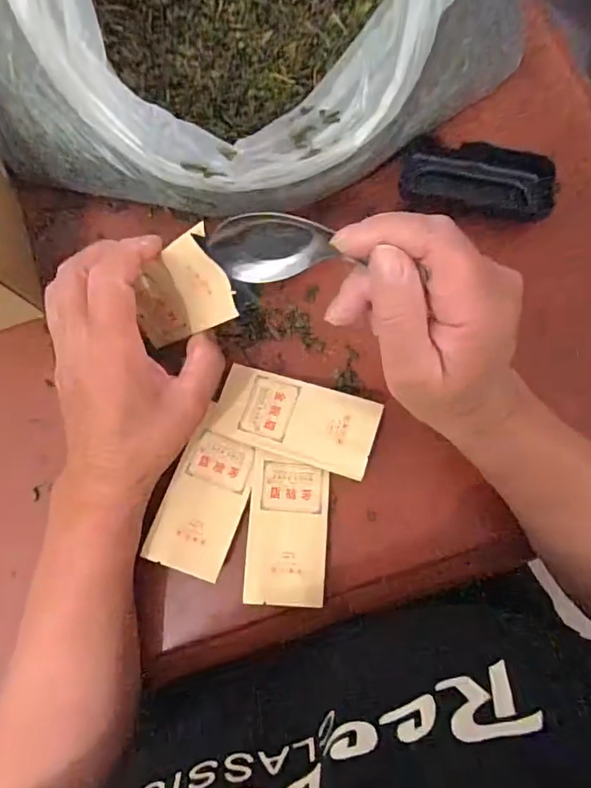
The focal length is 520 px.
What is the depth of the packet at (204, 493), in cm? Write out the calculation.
Edges: (216, 404), (152, 562)
True span ≈ 11.3 cm
Apparent span = √((216 − 152)² + (562 − 404)²) = 170 px
Depth = focal length × true span / apparent span = 520 × 11.3 / 170 = 34.6 cm
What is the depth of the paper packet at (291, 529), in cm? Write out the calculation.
Edges: (289, 460), (280, 606)
True span ≈ 9.6 cm
Apparent span = √((289 − 280)² + (606 − 460)²) = 146 px
Depth = focal length × true span / apparent span = 520 × 9.6 / 146 = 34.2 cm
